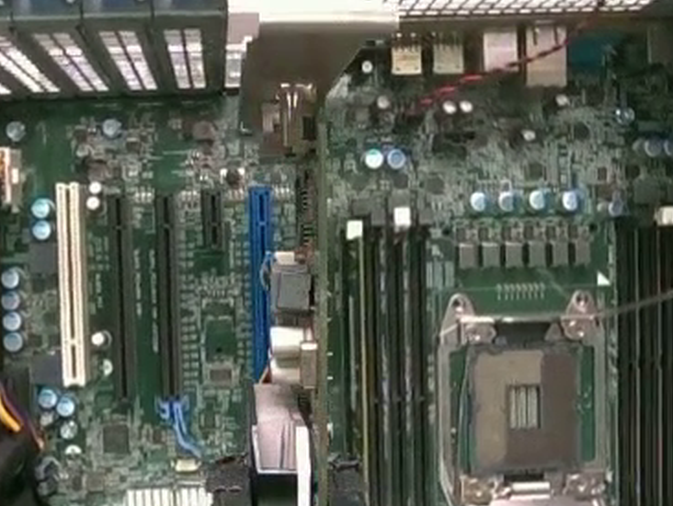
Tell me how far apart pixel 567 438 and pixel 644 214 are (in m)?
0.104

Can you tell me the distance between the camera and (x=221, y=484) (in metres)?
0.136

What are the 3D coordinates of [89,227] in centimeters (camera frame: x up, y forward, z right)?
(1.1, 30.4, -10.7)

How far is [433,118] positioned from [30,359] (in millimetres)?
206

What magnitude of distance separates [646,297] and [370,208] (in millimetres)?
129

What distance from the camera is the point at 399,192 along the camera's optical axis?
32.7 cm

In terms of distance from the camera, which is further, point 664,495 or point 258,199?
point 664,495

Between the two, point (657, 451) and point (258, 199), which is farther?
point (657, 451)

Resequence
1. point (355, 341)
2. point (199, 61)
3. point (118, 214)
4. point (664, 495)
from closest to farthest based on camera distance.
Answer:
point (199, 61) → point (118, 214) → point (355, 341) → point (664, 495)

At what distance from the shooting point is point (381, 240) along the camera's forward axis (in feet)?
1.051

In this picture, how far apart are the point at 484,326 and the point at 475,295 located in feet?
0.047

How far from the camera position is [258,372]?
0.309m

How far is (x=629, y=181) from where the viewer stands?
343 millimetres

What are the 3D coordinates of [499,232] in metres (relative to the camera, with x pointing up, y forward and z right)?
(0.009, 0.333, 0.071)

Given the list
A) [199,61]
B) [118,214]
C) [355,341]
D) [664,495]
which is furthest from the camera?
[664,495]

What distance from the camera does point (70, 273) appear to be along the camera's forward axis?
11.53 inches

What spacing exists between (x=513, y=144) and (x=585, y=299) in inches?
3.01

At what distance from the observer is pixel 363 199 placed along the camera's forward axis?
31.9 centimetres

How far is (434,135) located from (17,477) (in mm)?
225

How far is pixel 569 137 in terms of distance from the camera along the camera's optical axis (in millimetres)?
339

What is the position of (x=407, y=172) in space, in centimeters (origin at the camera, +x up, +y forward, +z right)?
(3.6, 32.7, 3.0)

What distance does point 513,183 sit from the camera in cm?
33.5
